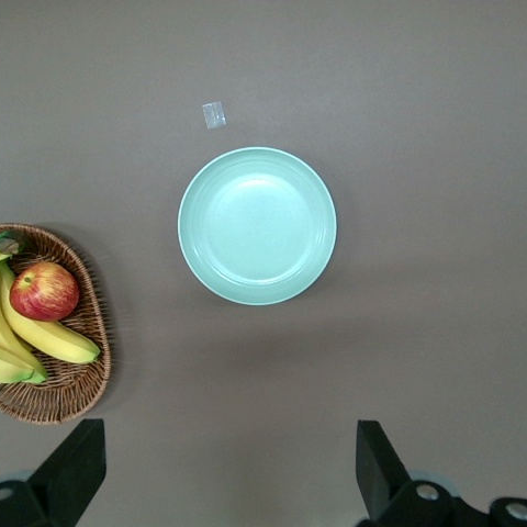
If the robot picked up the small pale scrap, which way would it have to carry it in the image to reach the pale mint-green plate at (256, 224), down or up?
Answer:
down
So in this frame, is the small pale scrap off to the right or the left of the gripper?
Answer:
left
